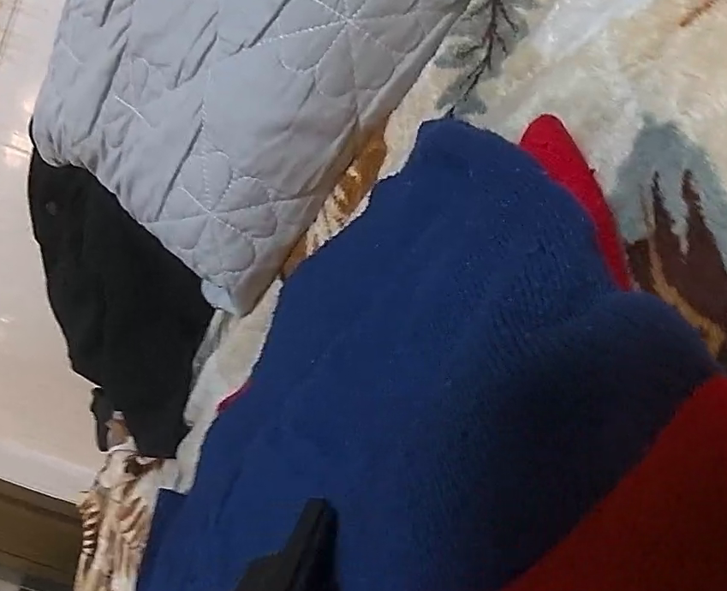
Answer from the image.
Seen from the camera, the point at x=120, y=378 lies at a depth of 54cm.
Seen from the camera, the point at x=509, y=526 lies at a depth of 8cm.
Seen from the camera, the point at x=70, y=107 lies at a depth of 38cm.
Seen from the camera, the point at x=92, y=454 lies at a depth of 125cm.
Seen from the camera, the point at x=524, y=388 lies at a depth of 9cm.
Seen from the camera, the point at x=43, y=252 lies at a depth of 73cm.
